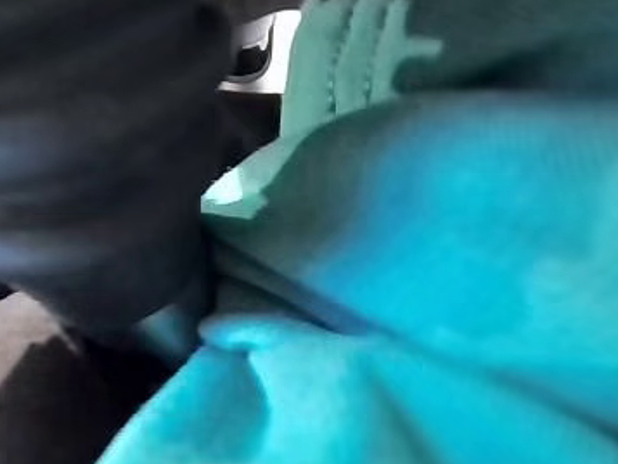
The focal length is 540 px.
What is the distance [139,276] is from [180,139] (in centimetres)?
2.0

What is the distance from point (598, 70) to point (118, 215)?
2.44 inches

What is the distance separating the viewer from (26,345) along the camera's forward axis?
80 mm

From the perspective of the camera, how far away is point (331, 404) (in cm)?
6.2

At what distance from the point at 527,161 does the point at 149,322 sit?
0.055m

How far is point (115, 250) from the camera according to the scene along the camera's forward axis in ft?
0.242

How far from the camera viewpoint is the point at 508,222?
0.218 feet

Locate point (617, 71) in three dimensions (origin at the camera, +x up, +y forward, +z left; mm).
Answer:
(18, 68, -36)

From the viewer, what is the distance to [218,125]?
0.265ft

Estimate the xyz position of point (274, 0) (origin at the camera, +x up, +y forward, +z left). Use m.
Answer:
(0.037, 0.094, 0.006)

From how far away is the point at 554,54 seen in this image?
71mm

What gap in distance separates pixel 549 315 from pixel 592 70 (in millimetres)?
30

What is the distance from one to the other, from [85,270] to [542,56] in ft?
0.212

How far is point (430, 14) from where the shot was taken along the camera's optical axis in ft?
0.258

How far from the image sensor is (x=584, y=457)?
55mm

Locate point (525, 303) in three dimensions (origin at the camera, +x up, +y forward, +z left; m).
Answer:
(-0.008, 0.064, -0.025)

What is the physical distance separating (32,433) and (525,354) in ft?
0.204

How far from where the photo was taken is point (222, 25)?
74 mm
